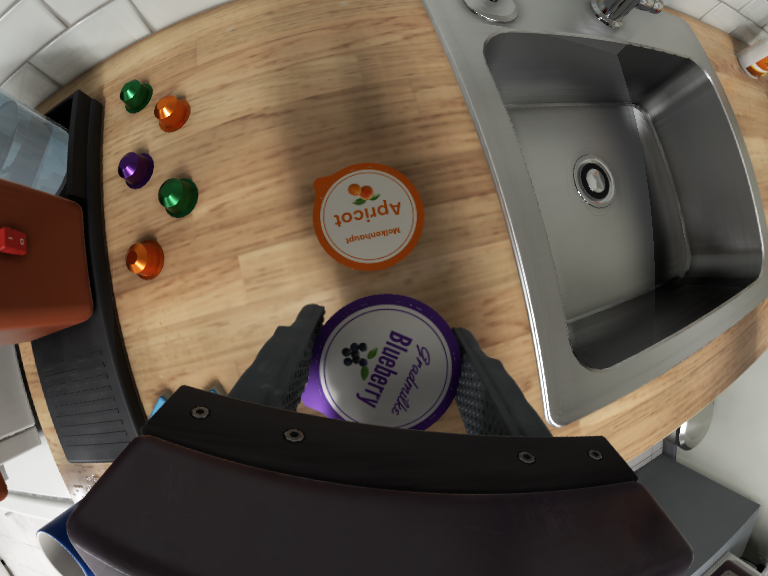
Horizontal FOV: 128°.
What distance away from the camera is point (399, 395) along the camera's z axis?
0.492 ft

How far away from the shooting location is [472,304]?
28.0cm

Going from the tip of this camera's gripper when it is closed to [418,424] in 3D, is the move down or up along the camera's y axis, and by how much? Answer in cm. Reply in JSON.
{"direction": "down", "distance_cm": 3.7}

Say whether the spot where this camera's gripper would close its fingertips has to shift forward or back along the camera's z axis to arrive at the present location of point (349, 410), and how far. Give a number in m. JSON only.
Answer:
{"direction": "back", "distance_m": 0.035}

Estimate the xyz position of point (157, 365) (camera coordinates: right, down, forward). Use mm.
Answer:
(-206, 71, 262)

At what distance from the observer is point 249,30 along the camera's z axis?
0.268 metres

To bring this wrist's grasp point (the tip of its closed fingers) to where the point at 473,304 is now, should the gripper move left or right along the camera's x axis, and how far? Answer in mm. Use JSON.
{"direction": "right", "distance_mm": 73}

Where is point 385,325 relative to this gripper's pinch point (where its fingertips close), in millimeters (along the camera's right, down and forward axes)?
(0, -10, -34)

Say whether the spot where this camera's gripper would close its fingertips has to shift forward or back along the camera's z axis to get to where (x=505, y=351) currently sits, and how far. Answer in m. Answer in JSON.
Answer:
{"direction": "forward", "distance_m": 0.098}

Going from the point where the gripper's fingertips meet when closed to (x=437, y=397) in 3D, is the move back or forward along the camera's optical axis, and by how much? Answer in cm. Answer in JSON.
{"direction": "back", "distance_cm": 3.3}

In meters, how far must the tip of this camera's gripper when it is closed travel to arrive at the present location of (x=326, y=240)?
0.069

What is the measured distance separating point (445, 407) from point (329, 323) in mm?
66

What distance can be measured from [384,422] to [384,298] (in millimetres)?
57

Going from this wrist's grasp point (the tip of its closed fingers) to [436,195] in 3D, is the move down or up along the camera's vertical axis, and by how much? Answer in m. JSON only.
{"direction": "up", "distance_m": 0.104}

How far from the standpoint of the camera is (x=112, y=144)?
0.259 meters

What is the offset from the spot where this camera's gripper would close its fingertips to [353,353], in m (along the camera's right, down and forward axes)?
(-0.014, 0.002, -0.035)

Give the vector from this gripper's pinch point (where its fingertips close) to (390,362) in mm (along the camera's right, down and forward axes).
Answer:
(2, 6, -34)

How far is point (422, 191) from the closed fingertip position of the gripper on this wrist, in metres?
0.145

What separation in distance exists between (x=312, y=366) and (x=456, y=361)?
6.5 centimetres

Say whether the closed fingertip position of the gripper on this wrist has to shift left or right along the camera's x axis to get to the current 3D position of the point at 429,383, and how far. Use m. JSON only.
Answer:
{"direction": "right", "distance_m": 0.020}
